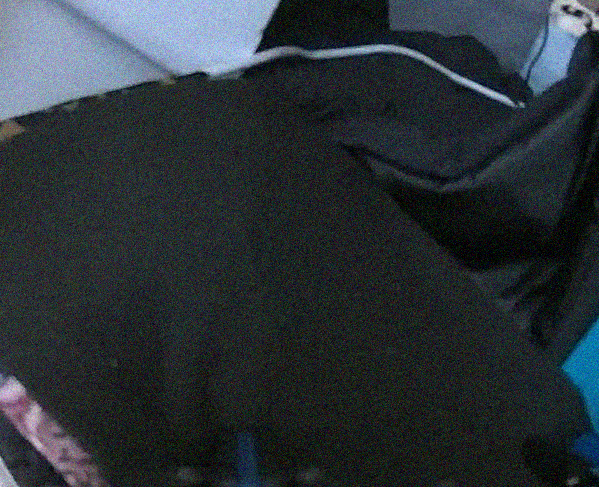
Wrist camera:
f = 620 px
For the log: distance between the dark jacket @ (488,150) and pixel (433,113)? roughly 17.2 centimetres
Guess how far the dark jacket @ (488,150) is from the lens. 34.6 centimetres, roughly.
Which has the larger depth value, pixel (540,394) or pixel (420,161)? Pixel (420,161) lies farther out.
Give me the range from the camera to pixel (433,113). It's about 50.9 centimetres away.
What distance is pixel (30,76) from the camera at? Roughly 26.2 centimetres from the viewpoint.
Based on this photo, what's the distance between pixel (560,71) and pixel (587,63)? roughly 47.8 centimetres
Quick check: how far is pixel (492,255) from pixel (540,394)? Somewhere around 11.4 centimetres.
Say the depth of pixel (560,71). It's roughly 73.4 centimetres from the lens.
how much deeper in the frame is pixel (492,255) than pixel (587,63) The gap is 6.6 centimetres.
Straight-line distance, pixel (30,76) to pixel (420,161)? 22.5 centimetres or so.
